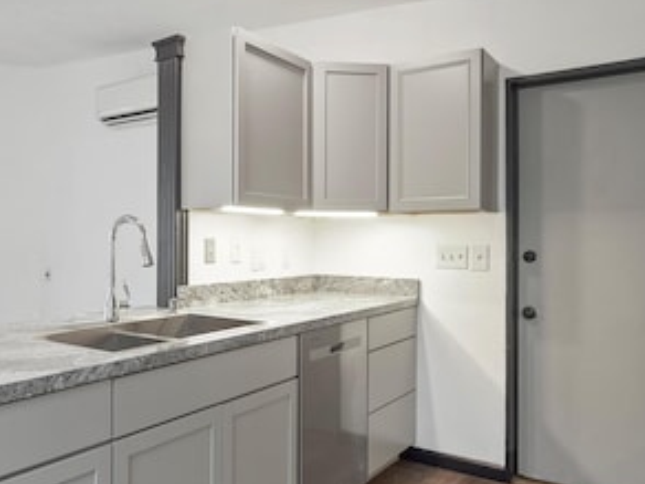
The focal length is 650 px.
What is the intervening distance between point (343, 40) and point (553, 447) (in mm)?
2321

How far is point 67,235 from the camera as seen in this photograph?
14.5 ft

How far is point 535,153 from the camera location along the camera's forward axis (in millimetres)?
3303

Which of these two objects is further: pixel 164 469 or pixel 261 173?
pixel 261 173

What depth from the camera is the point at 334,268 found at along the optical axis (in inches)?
150

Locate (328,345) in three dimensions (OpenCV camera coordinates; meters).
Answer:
(0.01, 0.42, 2.64)

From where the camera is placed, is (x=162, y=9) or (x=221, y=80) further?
(x=162, y=9)

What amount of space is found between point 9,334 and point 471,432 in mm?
2310

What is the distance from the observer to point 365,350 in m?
2.95

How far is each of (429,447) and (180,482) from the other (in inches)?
76.1

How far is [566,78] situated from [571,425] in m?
1.61

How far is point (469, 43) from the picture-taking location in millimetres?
3347

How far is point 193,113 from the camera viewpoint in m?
2.90

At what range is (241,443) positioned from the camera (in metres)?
2.12

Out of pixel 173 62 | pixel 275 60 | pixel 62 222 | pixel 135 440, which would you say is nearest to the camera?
pixel 135 440

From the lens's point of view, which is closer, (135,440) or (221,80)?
(135,440)

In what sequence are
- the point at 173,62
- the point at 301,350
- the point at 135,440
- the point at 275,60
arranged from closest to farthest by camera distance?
the point at 135,440, the point at 301,350, the point at 275,60, the point at 173,62

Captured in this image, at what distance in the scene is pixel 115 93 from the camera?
403cm

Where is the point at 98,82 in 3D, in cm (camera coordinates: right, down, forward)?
(-153, -107, 428)

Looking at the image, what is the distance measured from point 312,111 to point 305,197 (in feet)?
1.38

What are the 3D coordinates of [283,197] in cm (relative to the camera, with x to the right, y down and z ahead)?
(-19, -20, 295)

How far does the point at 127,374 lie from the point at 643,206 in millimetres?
2450

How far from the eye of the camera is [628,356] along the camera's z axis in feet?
10.2
